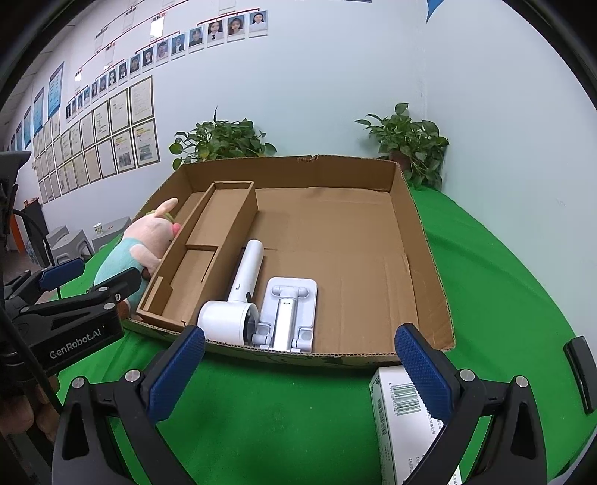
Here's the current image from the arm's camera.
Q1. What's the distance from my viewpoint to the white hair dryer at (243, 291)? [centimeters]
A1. 25.6 centimeters.

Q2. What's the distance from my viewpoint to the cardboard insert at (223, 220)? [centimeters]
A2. 32.1 centimeters.

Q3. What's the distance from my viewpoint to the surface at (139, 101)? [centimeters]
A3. 98.6 centimeters.

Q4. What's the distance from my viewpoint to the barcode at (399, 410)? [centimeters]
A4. 15.5 centimeters.

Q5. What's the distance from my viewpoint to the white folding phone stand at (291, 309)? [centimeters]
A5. 24.8 centimeters.

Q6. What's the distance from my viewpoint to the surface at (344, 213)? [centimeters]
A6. 37.0 centimeters.

